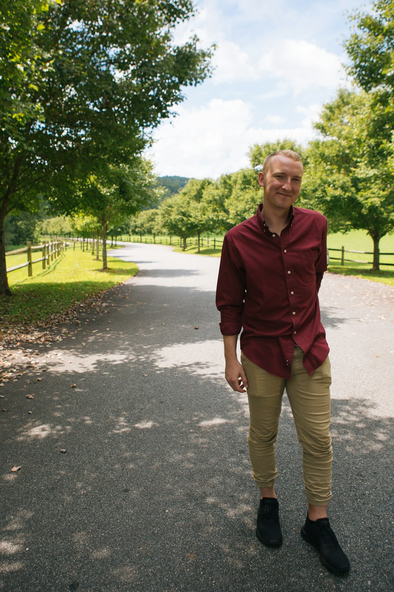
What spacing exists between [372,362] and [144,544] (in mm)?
4703

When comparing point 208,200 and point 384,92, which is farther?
point 208,200

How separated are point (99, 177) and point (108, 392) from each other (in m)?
9.99

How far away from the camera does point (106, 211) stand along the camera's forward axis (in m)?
21.3

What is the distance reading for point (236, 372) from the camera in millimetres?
2527

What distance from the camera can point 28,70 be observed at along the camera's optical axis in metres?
8.41

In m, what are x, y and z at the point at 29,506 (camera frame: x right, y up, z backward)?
(-1.16, -1.45, -2.92)

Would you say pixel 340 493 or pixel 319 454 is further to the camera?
pixel 340 493

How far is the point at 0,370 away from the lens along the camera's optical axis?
19.6 ft

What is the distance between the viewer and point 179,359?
661 cm

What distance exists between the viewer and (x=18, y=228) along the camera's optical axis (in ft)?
215

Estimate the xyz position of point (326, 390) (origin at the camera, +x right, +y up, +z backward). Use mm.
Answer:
(735, -535, -2408)

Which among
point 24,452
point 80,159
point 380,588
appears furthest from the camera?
point 80,159

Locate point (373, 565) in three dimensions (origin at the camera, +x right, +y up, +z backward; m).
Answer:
(0.98, -1.49, -2.34)

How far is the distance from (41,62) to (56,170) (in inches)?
144

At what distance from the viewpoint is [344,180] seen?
19406mm

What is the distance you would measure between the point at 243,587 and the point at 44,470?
1.87 m

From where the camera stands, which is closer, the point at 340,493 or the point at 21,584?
the point at 21,584

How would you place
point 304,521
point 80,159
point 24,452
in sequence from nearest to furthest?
point 304,521 → point 24,452 → point 80,159

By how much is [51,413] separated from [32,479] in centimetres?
129

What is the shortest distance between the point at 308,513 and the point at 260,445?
0.48m

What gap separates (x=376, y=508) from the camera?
2.84 meters

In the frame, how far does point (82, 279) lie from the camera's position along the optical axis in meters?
17.5
